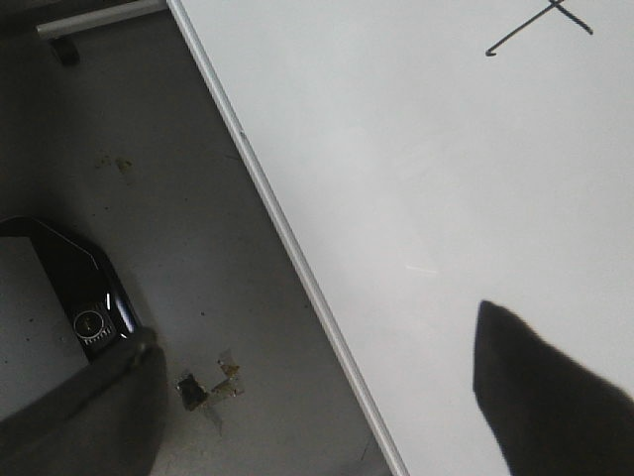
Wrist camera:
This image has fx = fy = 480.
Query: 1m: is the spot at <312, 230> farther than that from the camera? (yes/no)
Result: no
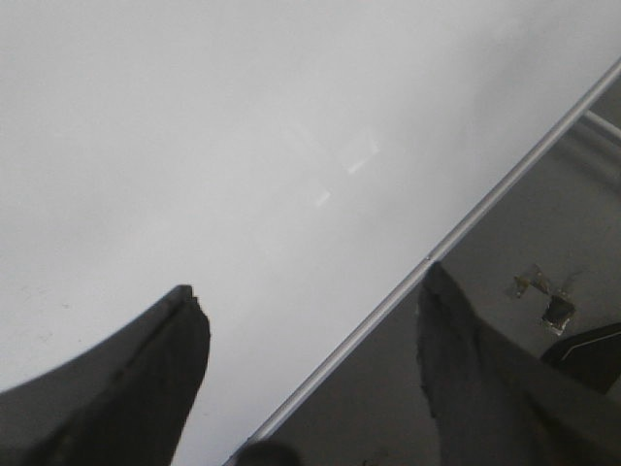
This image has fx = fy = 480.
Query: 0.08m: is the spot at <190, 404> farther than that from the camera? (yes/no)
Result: yes
